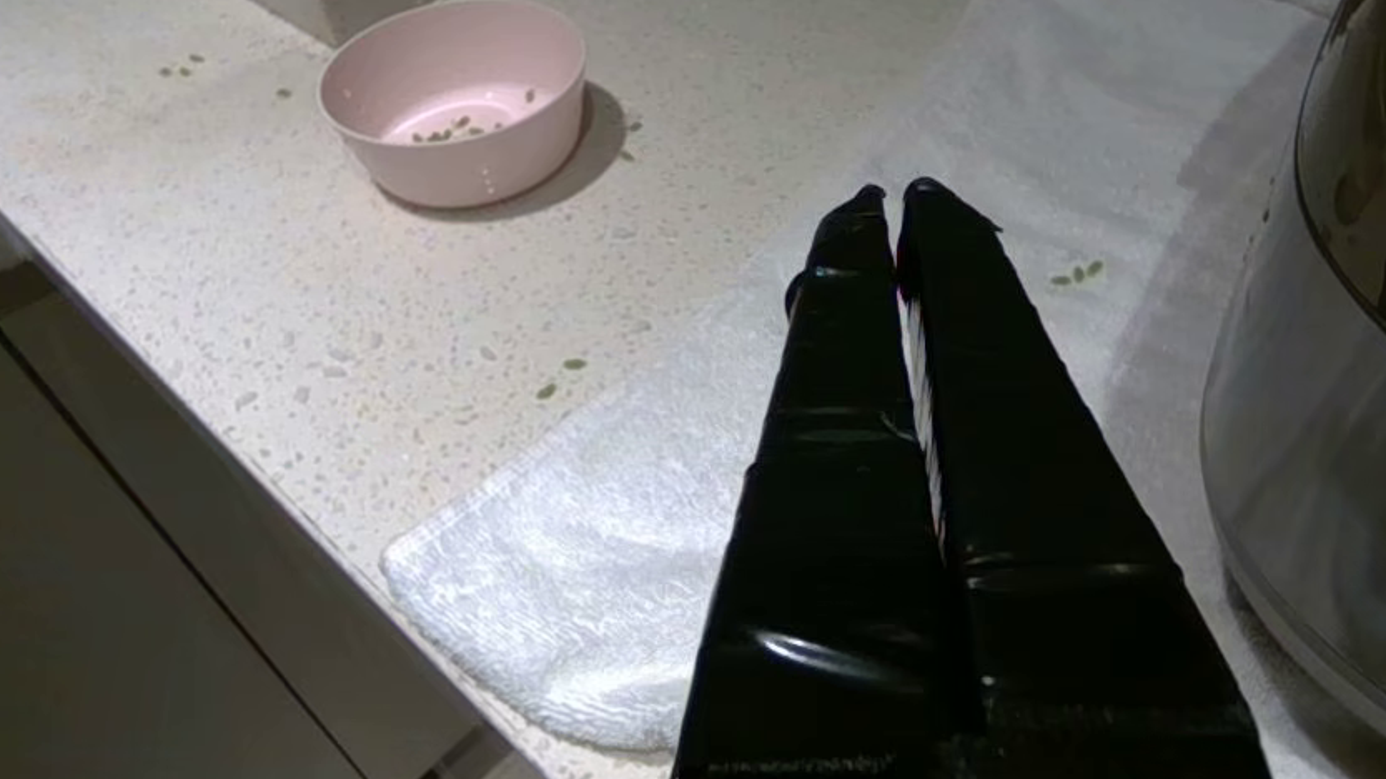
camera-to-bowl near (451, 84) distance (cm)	53
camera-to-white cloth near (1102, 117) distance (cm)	50
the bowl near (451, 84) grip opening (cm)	12
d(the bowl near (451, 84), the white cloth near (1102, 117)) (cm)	32
